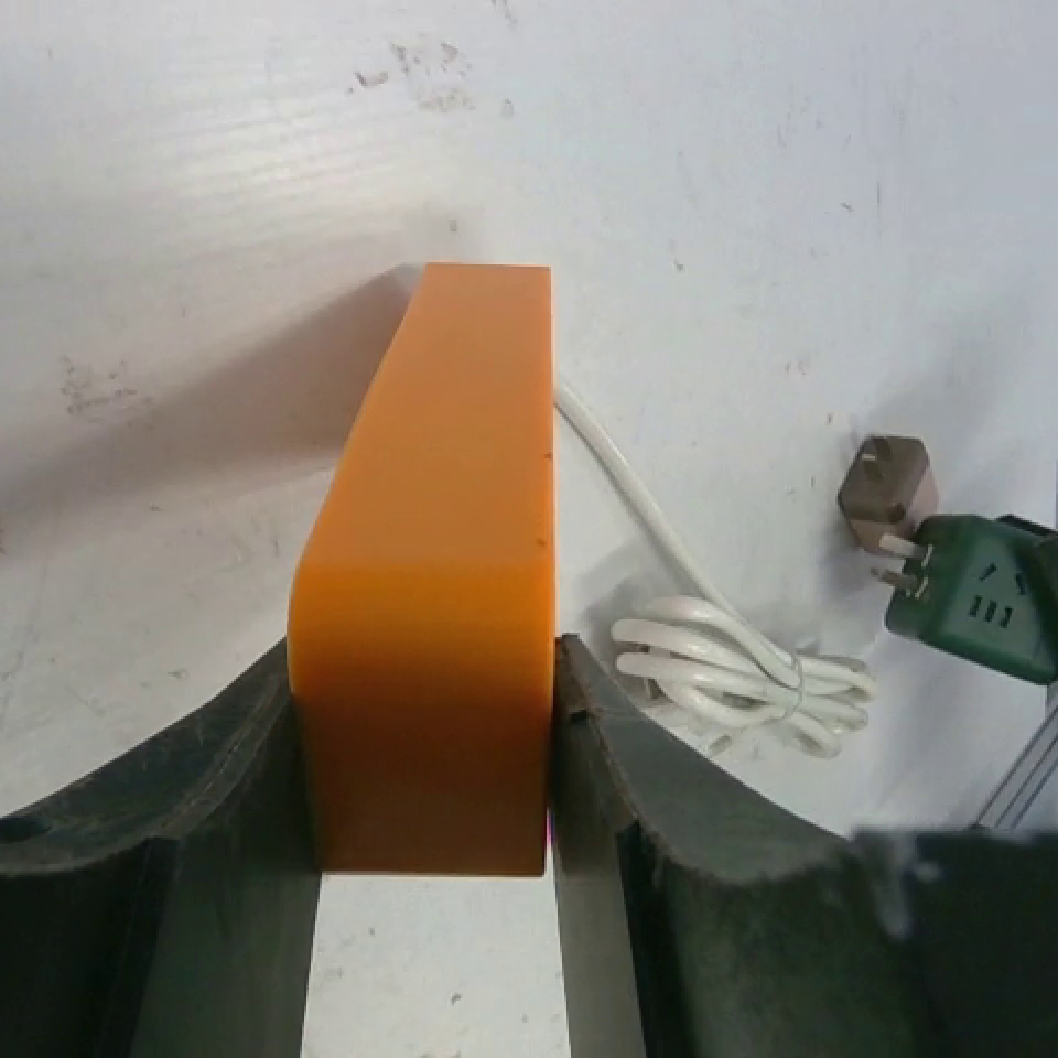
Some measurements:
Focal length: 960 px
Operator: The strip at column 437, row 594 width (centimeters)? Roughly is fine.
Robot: roughly 3 cm
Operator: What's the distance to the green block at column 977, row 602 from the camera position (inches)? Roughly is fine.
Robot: roughly 15 in
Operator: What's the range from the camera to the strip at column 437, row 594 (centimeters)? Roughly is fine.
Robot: roughly 11 cm
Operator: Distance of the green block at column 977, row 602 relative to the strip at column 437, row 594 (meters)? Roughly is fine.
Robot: roughly 0.34 m
